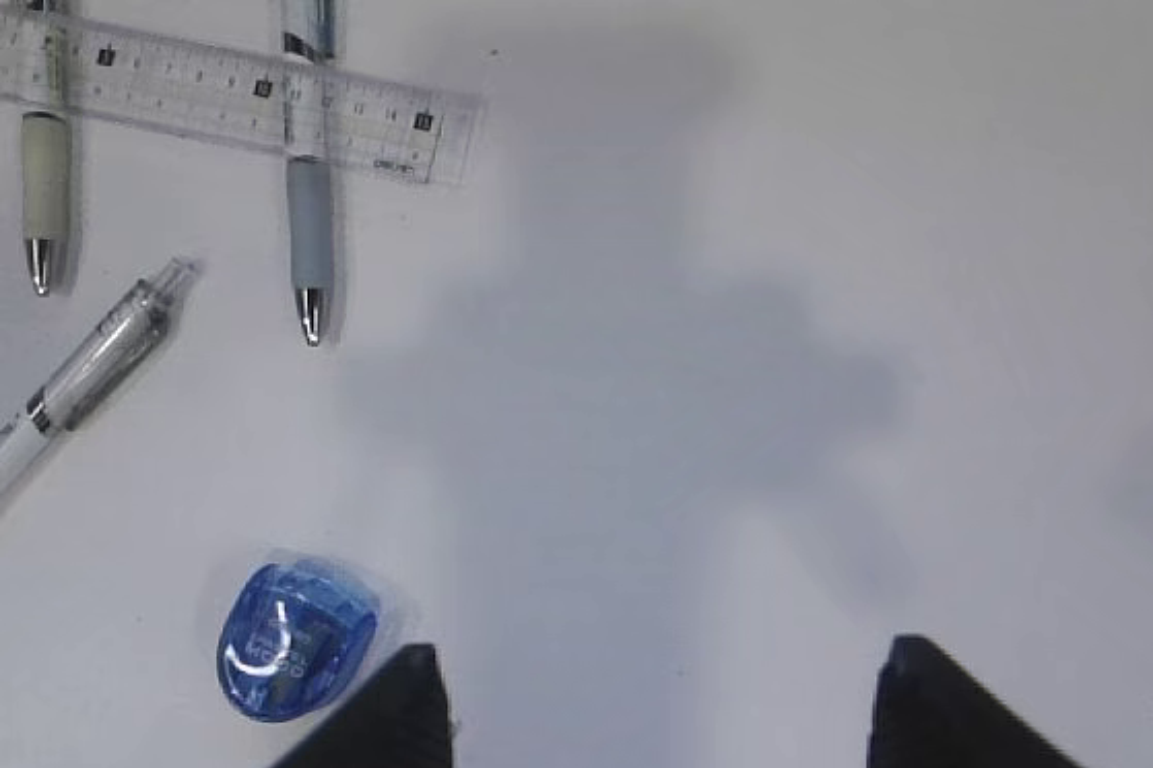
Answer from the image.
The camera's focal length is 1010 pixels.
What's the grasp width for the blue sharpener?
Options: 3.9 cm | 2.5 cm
3.9 cm
